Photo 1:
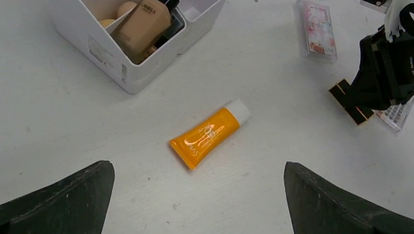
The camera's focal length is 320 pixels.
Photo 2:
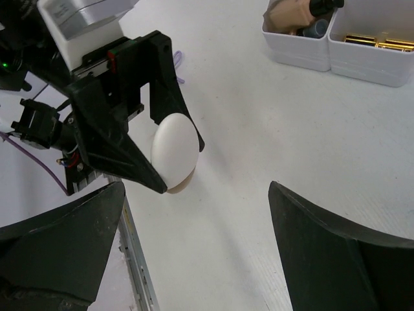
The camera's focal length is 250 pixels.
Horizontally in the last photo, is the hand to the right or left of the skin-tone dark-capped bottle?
left

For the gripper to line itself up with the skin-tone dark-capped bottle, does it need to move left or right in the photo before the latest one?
left

